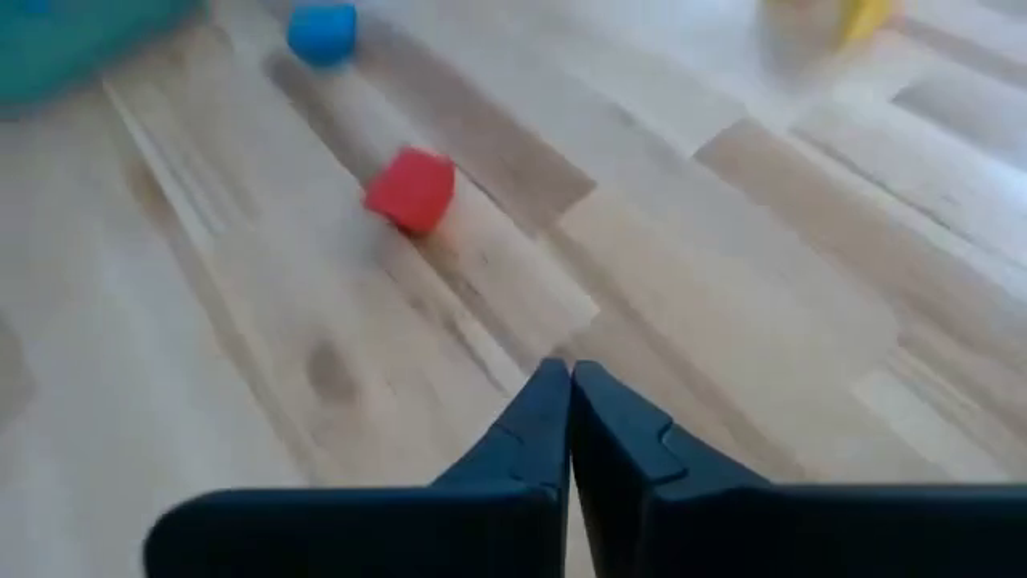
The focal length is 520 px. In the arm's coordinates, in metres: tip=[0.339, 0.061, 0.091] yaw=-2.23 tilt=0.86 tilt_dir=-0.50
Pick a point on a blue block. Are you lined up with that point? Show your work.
Blue block: at (323, 32)
Spot straight below the gripper: (601, 464)
Error right in the image ≈ -0.147 m
Error up in the image ≈ 0.249 m
Image right, in the arm's axes = (cos(yaw), sin(yaw)) = (cos(-2.23), sin(-2.23)) = (-0.612, -0.790)
Image up, in the arm's axes = (-sin(yaw), cos(yaw)) = (0.790, -0.612)
Move = error right × image right + error up × image up = -0.147 × (-0.612, -0.790) + 0.249 × (0.790, -0.612) = (0.287, -0.036) m
New position = tip + move = (0.339, 0.061) + (0.287, -0.036) = (0.626, 0.025) m
Distance to move = √(0.287² + (-0.036)²) = 0.289 m
Lined up (within 0.02 m)? 0.289 ≥ 0.02, so no
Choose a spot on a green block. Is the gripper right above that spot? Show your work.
Green block: at (61, 34)
Spot straight below the gripper: (601, 464)
Error right in the image ≈ -0.320 m
Error up in the image ≈ 0.263 m
Image right, in the arm's axes = (cos(yaw), sin(yaw)) = (cos(-2.23), sin(-2.23)) = (-0.612, -0.790)
Image up, in the arm's axes = (-sin(yaw), cos(yaw)) = (0.790, -0.612)
Move = error right × image right + error up × image up = -0.320 × (-0.612, -0.790) + 0.263 × (0.790, -0.612) = (0.404, 0.092) m
New position = tip + move = (0.339, 0.061) + (0.404, 0.092) = (0.743, 0.153) m
Distance to move = √(0.404² + 0.092²) = 0.414 m
Lined up (within 0.02 m)? 0.414 ≥ 0.02, so no
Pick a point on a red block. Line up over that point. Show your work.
Red block: at (408, 198)
Spot straight below the gripper: (601, 464)
Error right in the image ≈ -0.081 m
Error up in the image ≈ 0.117 m
Image right, in the arm's axes = (cos(yaw), sin(yaw)) = (cos(-2.23), sin(-2.23)) = (-0.612, -0.790)
Image up, in the arm's axes = (-sin(yaw), cos(yaw)) = (0.790, -0.612)
Move = error right × image right + error up × image up = -0.081 × (-0.612, -0.790) + 0.117 × (0.790, -0.612) = (0.142, -0.008) m
New position = tip + move = (0.339, 0.061) + (0.142, -0.008) = (0.481, 0.053) m
Distance to move = √(0.142² + (-0.008)²) = 0.142 m
Lined up already (within 0.02 m)? 0.142 ≥ 0.02, so no
